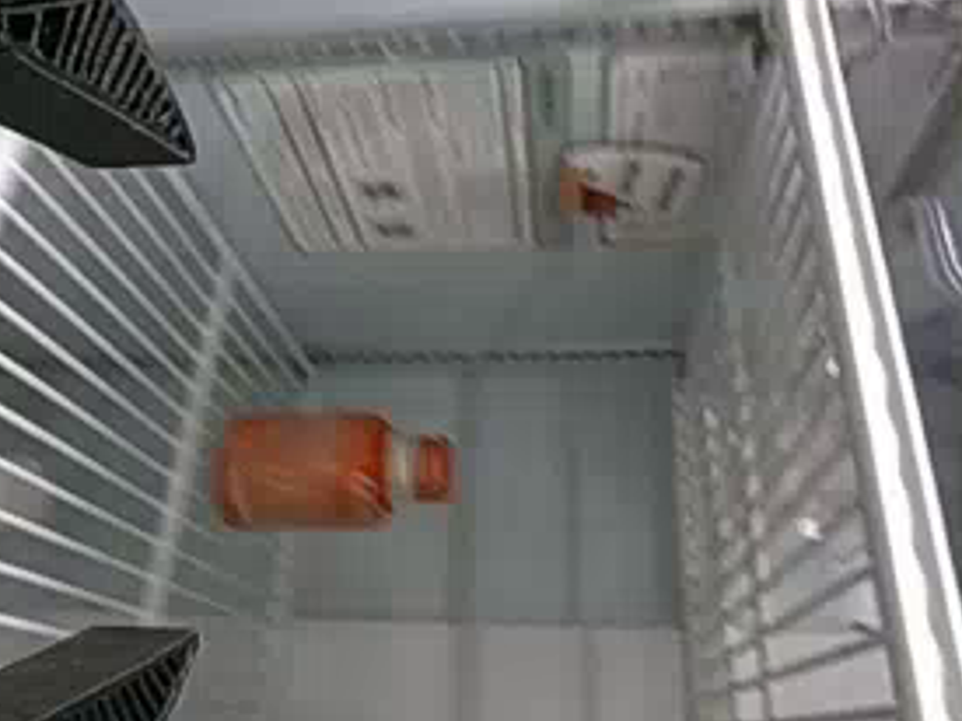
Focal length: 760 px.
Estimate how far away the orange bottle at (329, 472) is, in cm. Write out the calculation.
Real size ≈ 12.5 cm
Edge pixels: (215, 472), (449, 472)
Size in the image = 449 − 215 = 234 px
Distance from the camera = focal length × real size ÷ size in the image = 760 × 12.5 ÷ 234 = 40.6 cm
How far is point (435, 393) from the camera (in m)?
0.592
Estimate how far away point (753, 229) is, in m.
0.325
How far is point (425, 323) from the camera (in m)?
0.530
